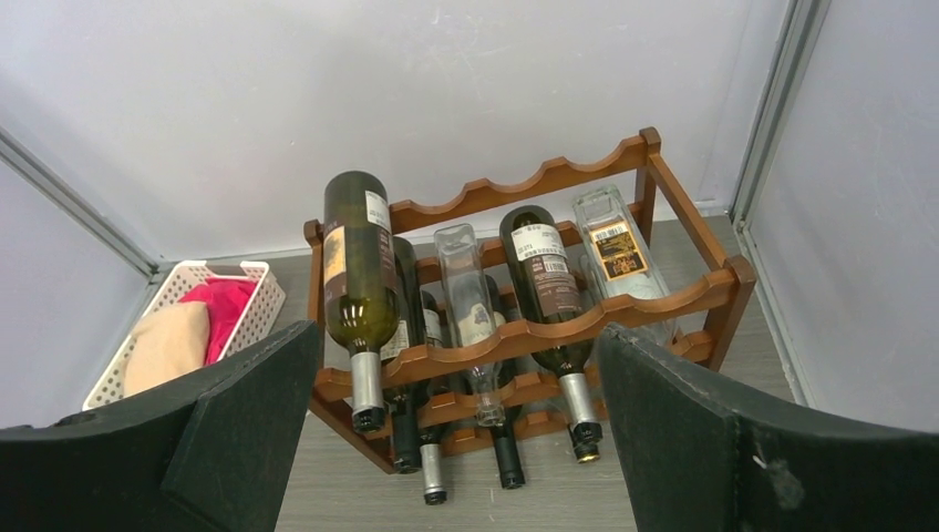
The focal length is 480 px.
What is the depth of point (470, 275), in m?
0.597
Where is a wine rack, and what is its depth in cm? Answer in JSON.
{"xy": [719, 293], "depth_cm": 42.9}
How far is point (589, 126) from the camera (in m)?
0.710
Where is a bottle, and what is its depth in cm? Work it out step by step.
Pixel: (360, 283)
Edges: (324, 304), (396, 298)
Span in the image = sqrt((396 - 324)**2 + (304 - 298)**2) = 72 px
Actual span ~ 7.0 cm
Distance = focal length * actual span / span in the image = 480 * 7.0 / 72 = 46.7 cm
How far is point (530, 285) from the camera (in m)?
0.548
